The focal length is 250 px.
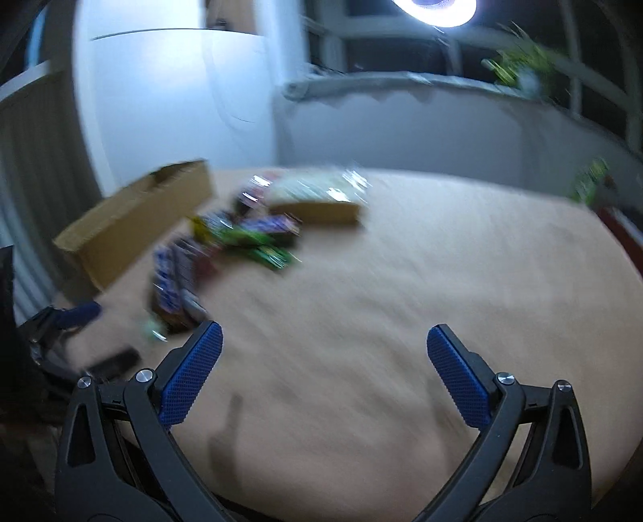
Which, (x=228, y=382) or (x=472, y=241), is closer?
(x=228, y=382)

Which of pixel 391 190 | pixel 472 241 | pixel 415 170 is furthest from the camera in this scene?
pixel 415 170

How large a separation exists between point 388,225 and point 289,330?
0.15 metres

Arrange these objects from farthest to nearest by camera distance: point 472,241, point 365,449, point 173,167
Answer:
1. point 173,167
2. point 472,241
3. point 365,449

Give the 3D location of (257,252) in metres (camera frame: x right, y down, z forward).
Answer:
(-0.059, -0.002, 0.220)

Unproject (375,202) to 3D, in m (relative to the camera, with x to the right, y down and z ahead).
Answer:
(0.065, -0.064, 0.296)

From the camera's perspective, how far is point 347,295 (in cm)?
17.8

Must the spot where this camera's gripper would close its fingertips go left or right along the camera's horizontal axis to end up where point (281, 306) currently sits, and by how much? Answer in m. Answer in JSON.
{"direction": "left", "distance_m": 0.031}

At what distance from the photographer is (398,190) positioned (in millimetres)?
319

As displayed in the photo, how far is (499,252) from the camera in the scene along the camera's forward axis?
198 mm

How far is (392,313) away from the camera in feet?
0.53

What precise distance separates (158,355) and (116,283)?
14.3 cm

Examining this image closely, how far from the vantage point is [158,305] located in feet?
0.52

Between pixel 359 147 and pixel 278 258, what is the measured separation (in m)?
0.67

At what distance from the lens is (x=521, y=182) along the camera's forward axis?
0.60m

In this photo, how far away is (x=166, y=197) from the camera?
278 millimetres

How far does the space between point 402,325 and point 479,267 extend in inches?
3.87

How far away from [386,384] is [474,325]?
0.07 meters

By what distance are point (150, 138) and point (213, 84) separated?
237mm

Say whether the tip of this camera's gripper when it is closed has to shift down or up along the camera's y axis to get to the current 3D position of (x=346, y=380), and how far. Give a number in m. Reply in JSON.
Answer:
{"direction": "down", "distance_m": 0.034}

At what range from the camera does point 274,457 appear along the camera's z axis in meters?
0.09

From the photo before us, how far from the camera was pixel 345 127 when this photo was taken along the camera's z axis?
2.407 feet

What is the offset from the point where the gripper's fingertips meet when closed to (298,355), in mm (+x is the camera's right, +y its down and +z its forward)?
(-16, 25, 12)

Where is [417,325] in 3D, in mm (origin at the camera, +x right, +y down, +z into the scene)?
(62, 47, 149)

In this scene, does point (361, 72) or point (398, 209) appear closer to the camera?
point (398, 209)

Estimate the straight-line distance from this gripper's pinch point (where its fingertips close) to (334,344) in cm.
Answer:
2.6

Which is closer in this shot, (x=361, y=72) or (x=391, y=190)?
(x=391, y=190)
